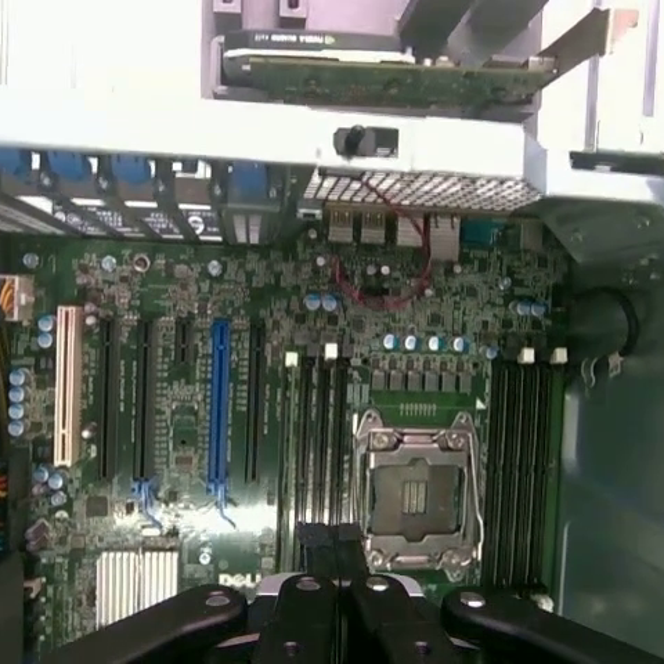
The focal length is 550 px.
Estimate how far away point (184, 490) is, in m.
0.315
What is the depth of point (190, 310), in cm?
31.3
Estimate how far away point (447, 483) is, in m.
0.328
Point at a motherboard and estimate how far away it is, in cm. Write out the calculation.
Location: (209, 394)
Edge pixels: (28, 445), (493, 399)
Span in the image = sqrt((493 - 28)^2 + (445 - 399)^2) = 467 px
Physical span ≈ 27.3 cm
Depth = focal length * physical span / span in the image = 550 * 27.3 / 467 = 32.2 cm
